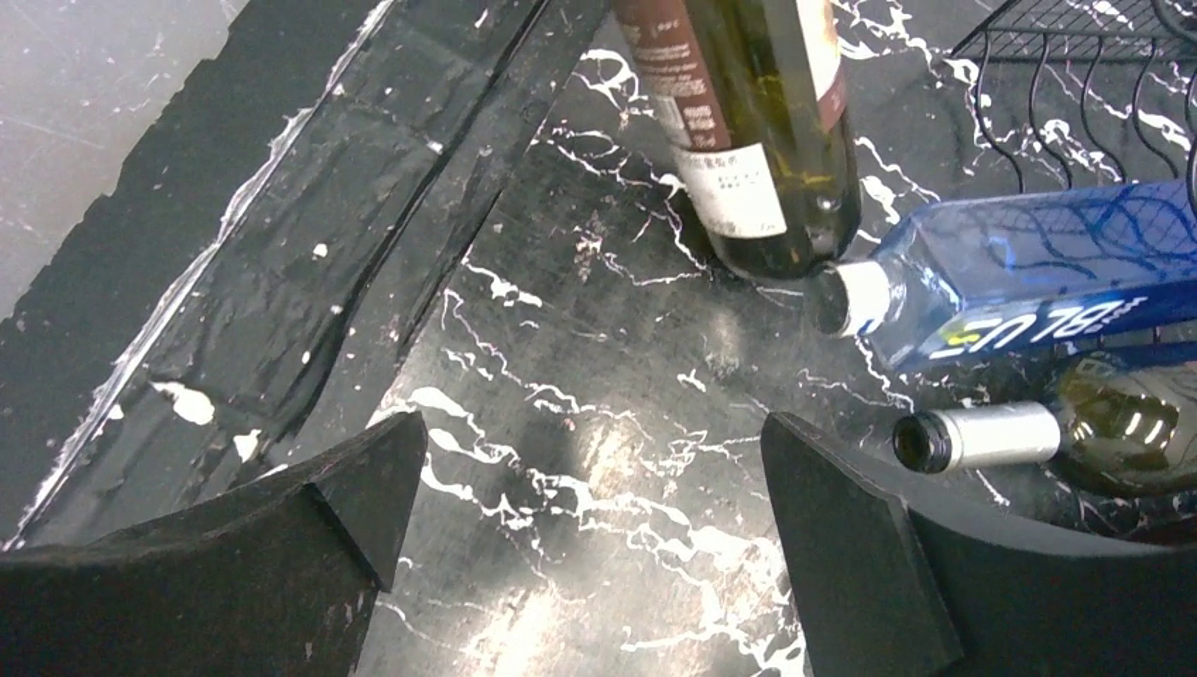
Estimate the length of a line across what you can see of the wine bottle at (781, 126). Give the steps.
True size ≈ 6.7 cm
Opposite edges: (671, 144), (846, 117)
Size in pixels = √((846 - 671)² + (144 - 117)²) = 177 px
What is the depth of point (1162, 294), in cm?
28.9
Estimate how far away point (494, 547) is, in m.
0.290
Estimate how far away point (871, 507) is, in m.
0.089
